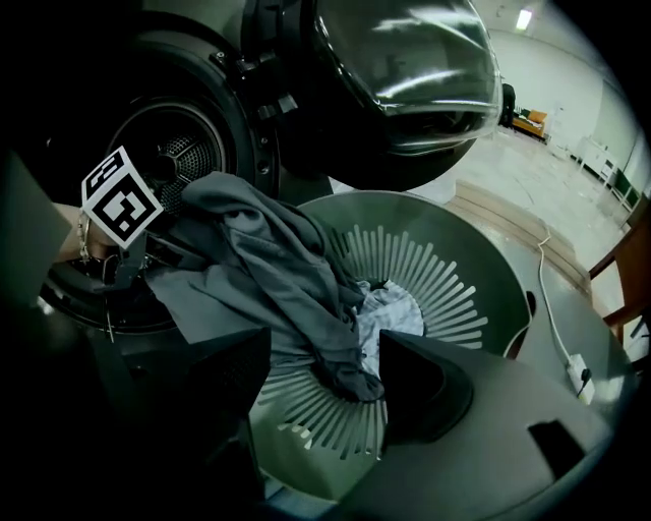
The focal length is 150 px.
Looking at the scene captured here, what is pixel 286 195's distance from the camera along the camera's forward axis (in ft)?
0.85

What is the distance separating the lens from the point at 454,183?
1.940 ft

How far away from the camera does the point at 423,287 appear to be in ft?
0.84

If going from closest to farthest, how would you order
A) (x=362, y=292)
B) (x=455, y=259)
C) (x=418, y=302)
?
(x=455, y=259) → (x=418, y=302) → (x=362, y=292)

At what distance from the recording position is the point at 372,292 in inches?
14.61

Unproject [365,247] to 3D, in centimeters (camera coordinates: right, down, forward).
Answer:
(7.6, -1.9, 28.8)

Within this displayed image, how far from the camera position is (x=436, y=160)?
0.23 metres

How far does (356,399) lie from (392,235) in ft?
1.09

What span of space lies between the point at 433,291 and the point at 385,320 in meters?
0.11

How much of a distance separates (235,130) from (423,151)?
281 mm

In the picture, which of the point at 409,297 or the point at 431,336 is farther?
the point at 409,297

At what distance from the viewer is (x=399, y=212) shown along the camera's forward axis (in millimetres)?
191

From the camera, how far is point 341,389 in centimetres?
25.9

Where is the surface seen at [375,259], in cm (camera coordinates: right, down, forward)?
(10.4, 0.4, 31.0)

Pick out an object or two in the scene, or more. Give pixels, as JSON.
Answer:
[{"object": "basket", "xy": [323, 419]}]

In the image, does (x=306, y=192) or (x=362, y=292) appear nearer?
(x=306, y=192)

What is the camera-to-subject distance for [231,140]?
165 mm

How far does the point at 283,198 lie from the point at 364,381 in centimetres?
38.6
